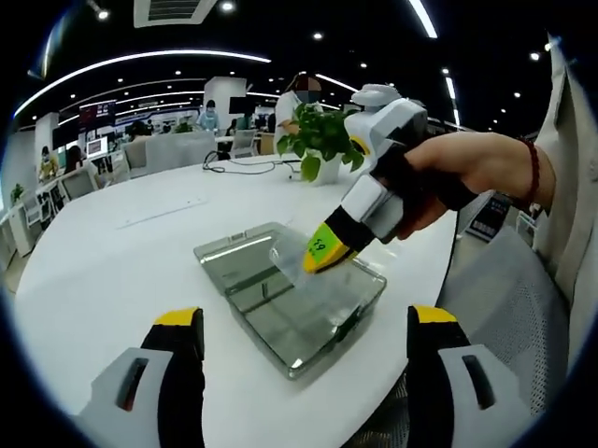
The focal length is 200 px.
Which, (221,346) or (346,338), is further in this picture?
(346,338)

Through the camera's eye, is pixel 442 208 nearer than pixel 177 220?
Yes

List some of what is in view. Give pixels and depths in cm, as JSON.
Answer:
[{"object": "box", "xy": [291, 302], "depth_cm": 24.2}]

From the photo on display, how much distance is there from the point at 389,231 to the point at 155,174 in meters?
1.104

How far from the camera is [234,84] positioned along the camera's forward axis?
434.0 cm

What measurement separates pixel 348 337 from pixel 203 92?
6.717 metres

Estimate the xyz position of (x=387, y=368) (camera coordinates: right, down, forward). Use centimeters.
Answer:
(9.2, 16.0, 15.8)

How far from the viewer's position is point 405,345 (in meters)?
0.182

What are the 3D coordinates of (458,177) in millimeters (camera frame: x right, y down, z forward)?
(129, -38, 123)

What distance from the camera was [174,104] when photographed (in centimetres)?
427.1

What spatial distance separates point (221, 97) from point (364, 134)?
587.0cm

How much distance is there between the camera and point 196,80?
3.999 metres

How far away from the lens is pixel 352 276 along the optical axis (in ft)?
0.851

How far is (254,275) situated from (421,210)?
0.637ft

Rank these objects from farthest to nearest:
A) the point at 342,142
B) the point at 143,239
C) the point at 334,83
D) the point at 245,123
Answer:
the point at 334,83, the point at 245,123, the point at 342,142, the point at 143,239

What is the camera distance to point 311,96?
139.3cm

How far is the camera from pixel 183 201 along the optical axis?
50.7cm

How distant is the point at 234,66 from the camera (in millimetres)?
3796
